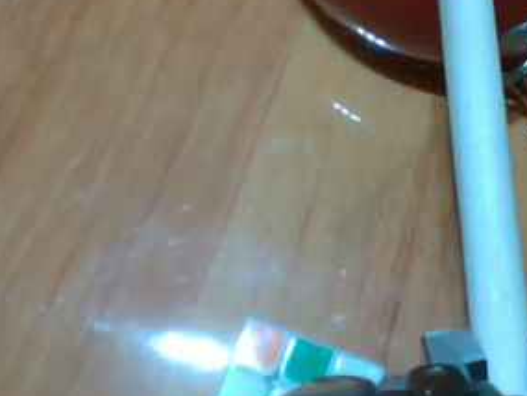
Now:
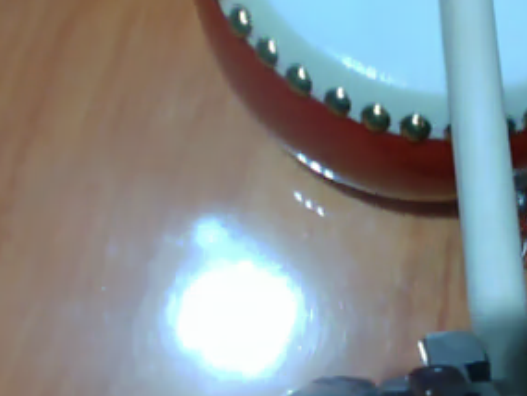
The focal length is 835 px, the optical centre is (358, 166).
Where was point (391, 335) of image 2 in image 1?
[409, 196]
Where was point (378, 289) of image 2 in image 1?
[399, 155]
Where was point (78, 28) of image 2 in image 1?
out of view
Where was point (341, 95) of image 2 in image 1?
out of view
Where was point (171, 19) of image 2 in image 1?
out of view
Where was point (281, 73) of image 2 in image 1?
out of view
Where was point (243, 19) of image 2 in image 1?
out of view
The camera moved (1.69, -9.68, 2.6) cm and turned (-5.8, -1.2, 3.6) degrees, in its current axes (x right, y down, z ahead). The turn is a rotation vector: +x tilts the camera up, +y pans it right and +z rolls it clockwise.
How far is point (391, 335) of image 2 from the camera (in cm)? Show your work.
Same point in image 1: (409, 196)
Lens distortion: small
With the camera's turn undone = (409, 196) rotated by (5.8, 1.2, -3.6) degrees = (426, 108)
Parallax in y = 108 - 335 = -227 px
Pixels from centre = 108 - 166 = -58 px
Depth = (focal length × move down - pixels from centre × move ahead) / parallax = (835 × (-9.68) - (-58) × 2.6) / (-227) = (-8082.8 - (-150.8)) / (-227) = -7932 / (-227) = 34.9 cm
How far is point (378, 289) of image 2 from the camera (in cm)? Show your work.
Same point in image 1: (399, 155)
Lens distortion: small
With the camera's turn undone = (399, 155) rotated by (5.8, 1.2, -3.6) degrees = (413, 67)
Parallax in y = 67 - 289 = -222 px
Pixels from centre = 67 - 166 = -99 px
Depth = (focal length × move down - pixels from centre × move ahead) / parallax = (835 × (-9.68) - (-99) × 2.6) / (-222) = (-8082.8 - (-257.4)) / (-222) = -7825.4 / (-222) = 35.2 cm
